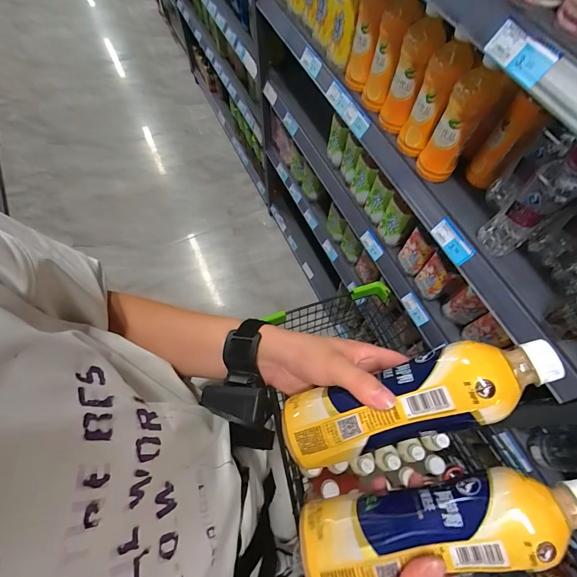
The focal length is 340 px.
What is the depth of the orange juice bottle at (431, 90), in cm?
56.9
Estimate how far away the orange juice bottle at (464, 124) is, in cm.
55.2
